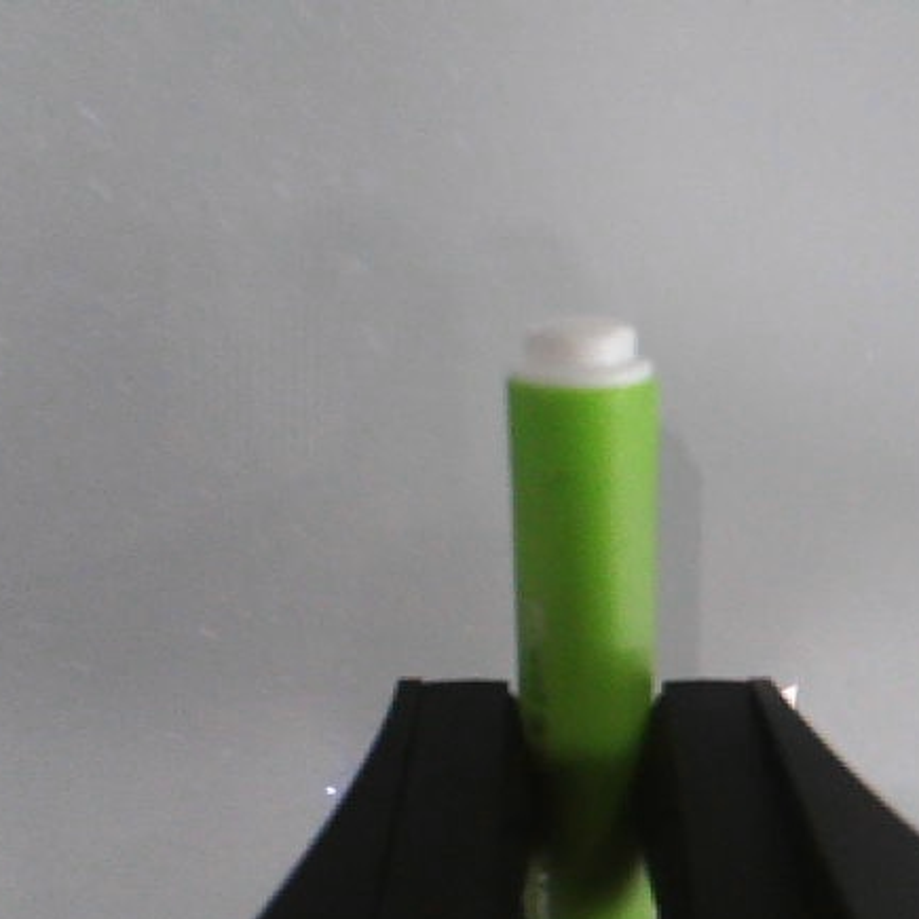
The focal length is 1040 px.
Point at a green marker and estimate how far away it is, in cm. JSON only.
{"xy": [586, 529], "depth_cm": 9.4}
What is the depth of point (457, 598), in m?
0.141
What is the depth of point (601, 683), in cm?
10.0
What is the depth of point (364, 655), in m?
0.141
